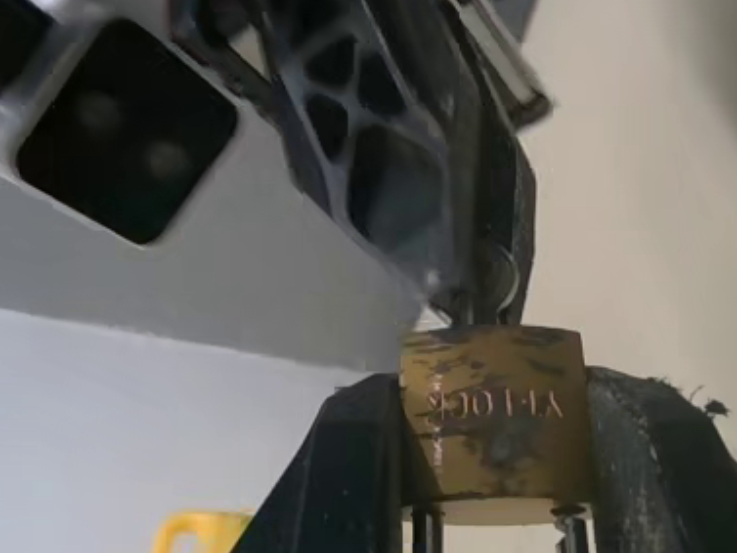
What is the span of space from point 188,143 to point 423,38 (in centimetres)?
8.3

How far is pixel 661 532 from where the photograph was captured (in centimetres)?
6.5

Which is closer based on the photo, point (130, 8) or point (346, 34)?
point (346, 34)

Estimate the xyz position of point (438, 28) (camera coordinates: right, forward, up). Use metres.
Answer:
(0.010, 0.109, 0.035)

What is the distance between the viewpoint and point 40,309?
88.0 cm

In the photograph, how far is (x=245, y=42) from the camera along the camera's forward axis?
14.2 cm

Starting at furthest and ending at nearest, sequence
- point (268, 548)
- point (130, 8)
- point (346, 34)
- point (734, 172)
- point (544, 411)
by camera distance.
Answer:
point (734, 172) > point (130, 8) > point (346, 34) > point (544, 411) > point (268, 548)

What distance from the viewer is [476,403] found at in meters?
0.090

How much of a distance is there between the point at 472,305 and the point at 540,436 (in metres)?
0.024

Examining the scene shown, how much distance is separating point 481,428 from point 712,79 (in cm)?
23.5

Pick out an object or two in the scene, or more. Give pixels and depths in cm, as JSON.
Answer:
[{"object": "brass padlock", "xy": [495, 419], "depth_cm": 8.9}, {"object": "key", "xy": [491, 268], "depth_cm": 10.5}]

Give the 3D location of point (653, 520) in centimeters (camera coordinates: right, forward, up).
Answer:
(2.6, 6.7, -2.2)

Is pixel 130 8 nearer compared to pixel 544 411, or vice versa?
pixel 544 411

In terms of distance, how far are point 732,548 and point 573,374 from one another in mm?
34

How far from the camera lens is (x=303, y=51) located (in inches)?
4.56

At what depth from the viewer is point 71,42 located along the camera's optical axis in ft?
0.493

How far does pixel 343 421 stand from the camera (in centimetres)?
8.1

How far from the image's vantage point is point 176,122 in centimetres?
17.2
